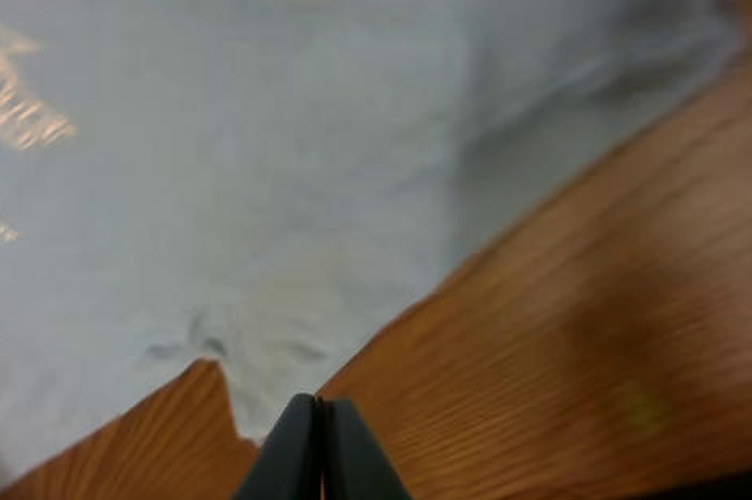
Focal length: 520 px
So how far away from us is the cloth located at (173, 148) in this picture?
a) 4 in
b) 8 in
b) 8 in

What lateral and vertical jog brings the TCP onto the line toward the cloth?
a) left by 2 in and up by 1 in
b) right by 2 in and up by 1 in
a) left by 2 in and up by 1 in

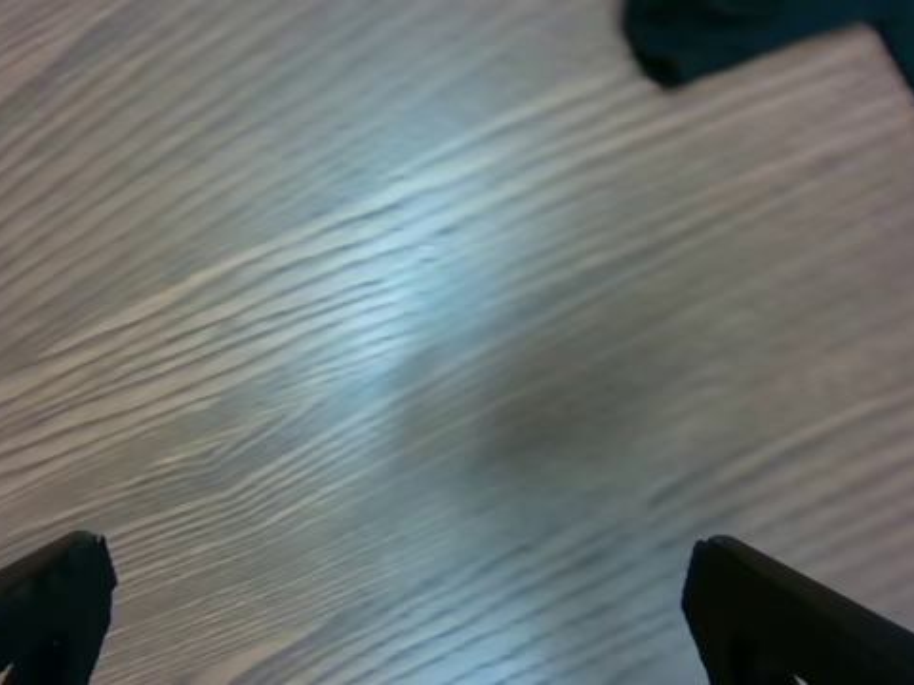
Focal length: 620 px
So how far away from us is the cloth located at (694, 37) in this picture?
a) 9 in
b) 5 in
a) 9 in

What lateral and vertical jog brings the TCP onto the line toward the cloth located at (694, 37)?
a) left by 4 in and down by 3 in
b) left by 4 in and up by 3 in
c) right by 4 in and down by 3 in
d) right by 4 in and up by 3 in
d) right by 4 in and up by 3 in

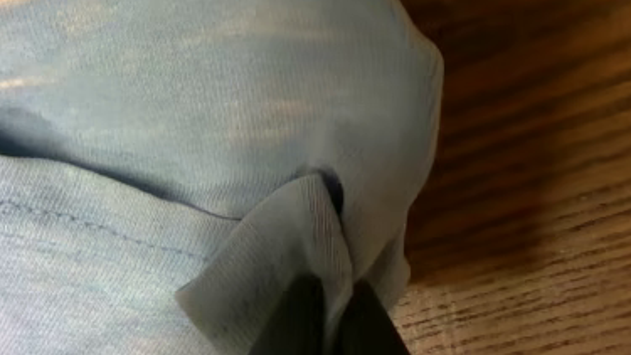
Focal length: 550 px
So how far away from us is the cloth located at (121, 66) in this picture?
4 in

